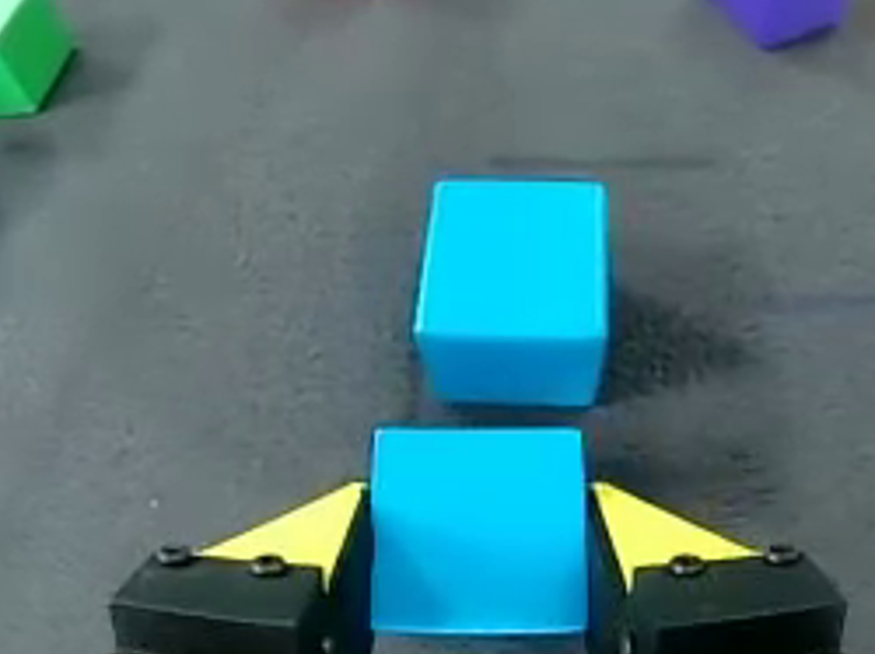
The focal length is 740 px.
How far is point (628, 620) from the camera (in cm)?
6.7
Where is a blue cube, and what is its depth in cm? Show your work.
Location: (509, 320)
Opposite edges: (418, 293), (607, 293)
Size in pixels = 607 - 418 = 189 px
Real size ~ 3.0 cm
Depth = focal length * real size / size in pixels = 740 * 3.0 / 189 = 11.7 cm
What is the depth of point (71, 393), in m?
0.139
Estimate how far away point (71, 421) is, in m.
0.135
